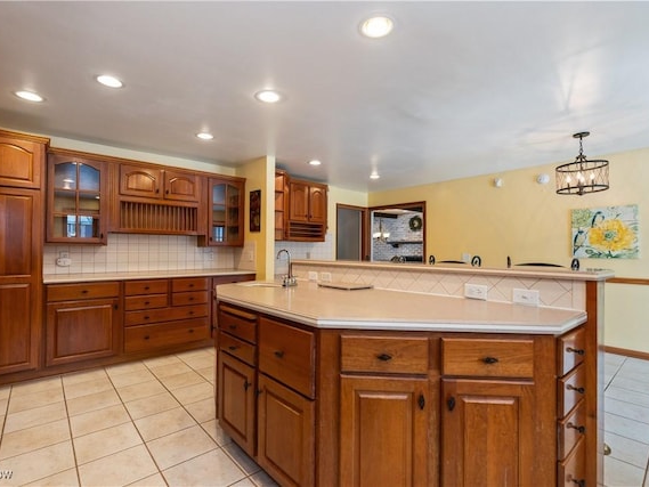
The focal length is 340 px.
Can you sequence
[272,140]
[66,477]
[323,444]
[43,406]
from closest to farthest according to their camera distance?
[323,444] → [66,477] → [43,406] → [272,140]

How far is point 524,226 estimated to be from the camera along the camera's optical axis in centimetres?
471

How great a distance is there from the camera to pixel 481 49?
1929mm

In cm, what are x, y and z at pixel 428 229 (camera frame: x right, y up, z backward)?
(177, 24, -583)

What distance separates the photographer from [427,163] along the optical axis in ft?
15.0

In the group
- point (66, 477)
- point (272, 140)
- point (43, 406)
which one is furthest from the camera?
point (272, 140)

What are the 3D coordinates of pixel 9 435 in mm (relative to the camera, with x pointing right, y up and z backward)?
(-2021, -1228, -2096)

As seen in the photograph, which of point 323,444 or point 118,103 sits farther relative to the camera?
point 118,103

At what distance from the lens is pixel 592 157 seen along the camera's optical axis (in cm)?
417

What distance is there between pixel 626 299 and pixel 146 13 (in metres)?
5.21

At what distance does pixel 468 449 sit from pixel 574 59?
2.22m

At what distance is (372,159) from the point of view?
14.2ft

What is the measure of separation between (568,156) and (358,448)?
4405 millimetres

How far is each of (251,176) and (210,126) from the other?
1279mm

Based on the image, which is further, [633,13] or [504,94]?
[504,94]

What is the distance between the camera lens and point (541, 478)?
1.38m

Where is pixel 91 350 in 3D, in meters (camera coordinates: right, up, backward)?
(-2.24, -1.03, -3.16)

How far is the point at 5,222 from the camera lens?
269cm

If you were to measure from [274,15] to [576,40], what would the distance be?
1614mm

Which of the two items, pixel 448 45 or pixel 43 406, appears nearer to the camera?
pixel 448 45

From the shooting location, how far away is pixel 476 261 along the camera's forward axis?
11.0 feet

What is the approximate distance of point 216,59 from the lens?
202cm

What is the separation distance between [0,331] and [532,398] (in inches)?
148
